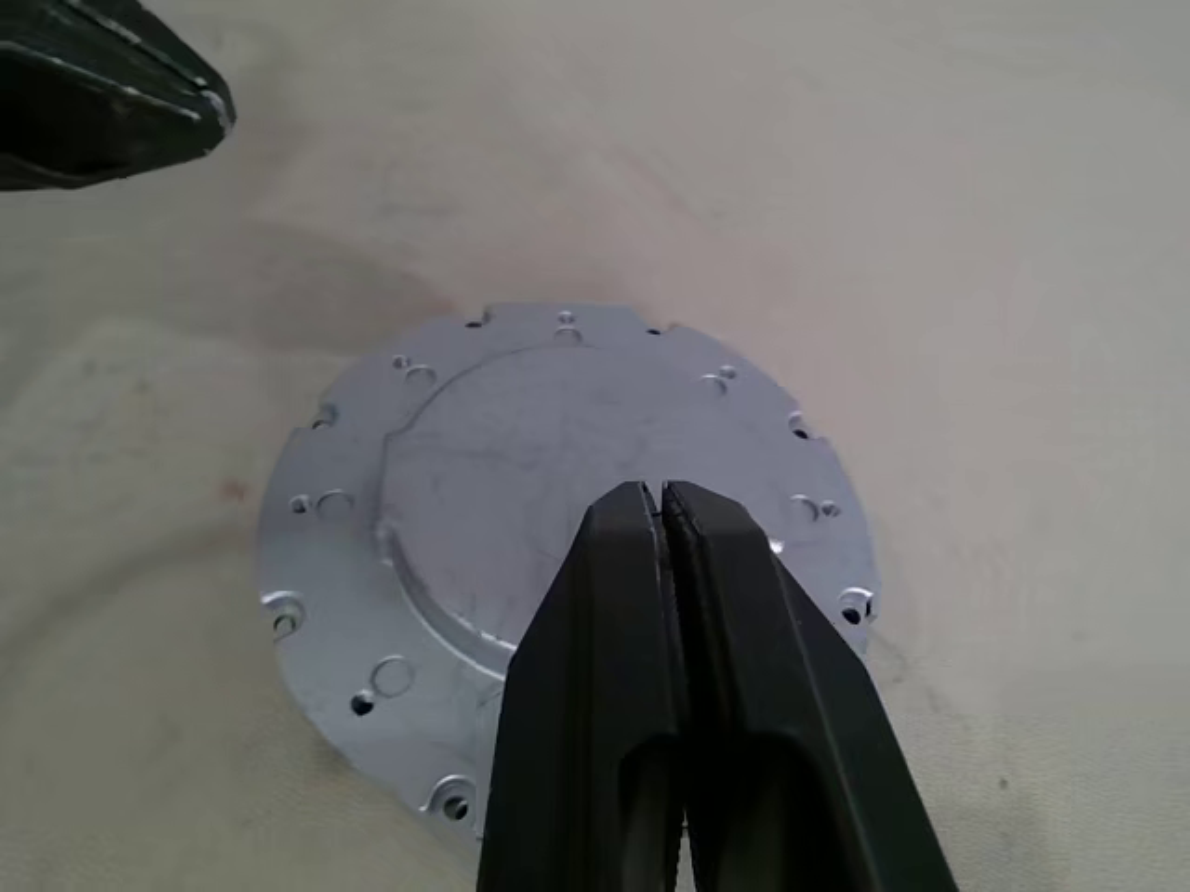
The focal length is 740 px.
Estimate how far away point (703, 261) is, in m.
0.199
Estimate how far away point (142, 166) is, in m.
0.110
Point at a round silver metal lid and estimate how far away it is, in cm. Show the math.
Location: (423, 510)
Endpoints: (281, 662), (799, 414)
Span in pixels = √((799 - 281)² + (662 - 414)²) = 574 px
Real span ≈ 9.2 cm
Depth = focal length · real span / span in pixels = 740 · 9.2 / 574 = 11.9 cm
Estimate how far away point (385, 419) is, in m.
0.126
